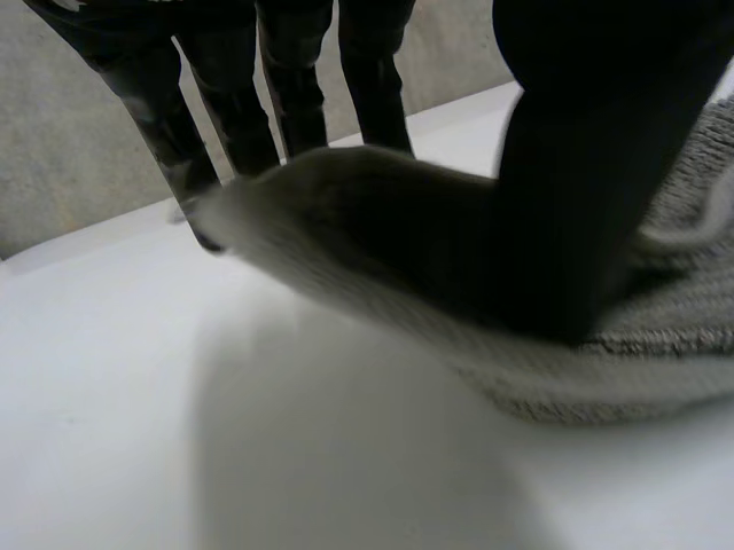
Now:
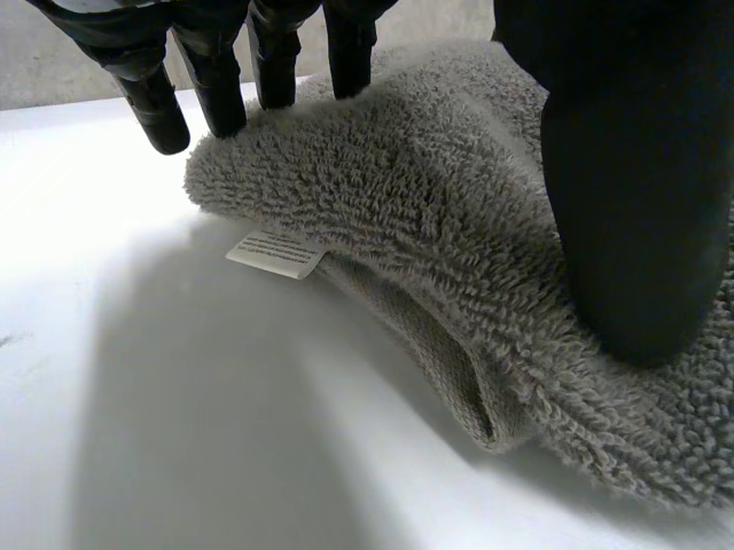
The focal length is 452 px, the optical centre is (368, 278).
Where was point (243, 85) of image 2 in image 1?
[467, 97]
